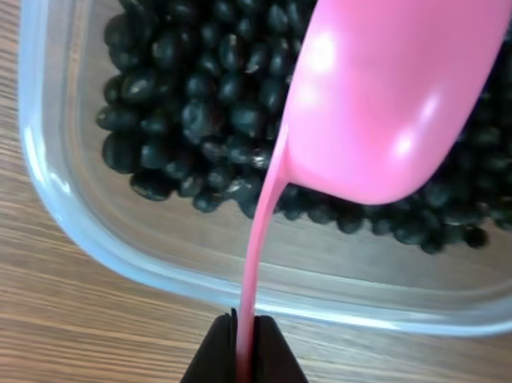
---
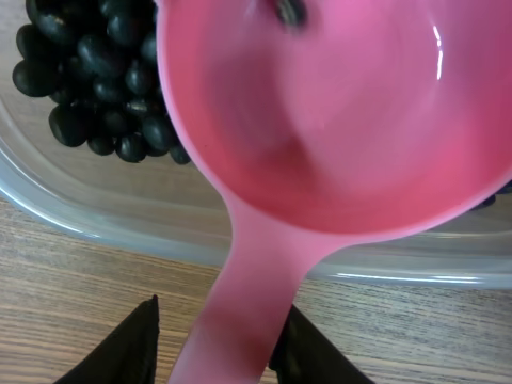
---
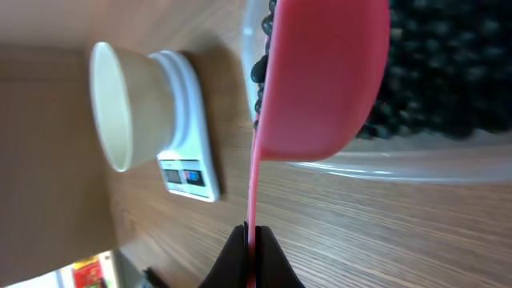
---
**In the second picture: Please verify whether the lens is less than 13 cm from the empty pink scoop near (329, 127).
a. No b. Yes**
b

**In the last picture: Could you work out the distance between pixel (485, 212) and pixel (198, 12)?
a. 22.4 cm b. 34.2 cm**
b

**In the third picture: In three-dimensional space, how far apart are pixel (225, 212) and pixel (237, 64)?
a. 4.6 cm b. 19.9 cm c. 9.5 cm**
b

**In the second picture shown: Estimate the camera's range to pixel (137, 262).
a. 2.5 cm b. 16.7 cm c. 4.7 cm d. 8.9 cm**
b

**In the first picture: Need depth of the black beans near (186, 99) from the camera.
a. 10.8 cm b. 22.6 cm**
a

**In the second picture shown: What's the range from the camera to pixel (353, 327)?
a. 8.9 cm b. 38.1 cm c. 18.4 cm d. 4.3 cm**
c

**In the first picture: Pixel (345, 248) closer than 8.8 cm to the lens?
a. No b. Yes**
a

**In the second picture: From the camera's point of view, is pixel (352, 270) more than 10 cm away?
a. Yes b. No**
a

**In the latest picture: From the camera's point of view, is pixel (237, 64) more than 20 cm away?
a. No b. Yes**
b

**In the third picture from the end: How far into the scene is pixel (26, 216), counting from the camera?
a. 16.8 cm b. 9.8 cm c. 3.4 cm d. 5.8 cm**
a

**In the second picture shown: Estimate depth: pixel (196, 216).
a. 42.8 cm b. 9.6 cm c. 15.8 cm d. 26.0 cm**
c

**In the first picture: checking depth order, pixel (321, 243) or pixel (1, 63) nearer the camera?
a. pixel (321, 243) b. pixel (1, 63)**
b

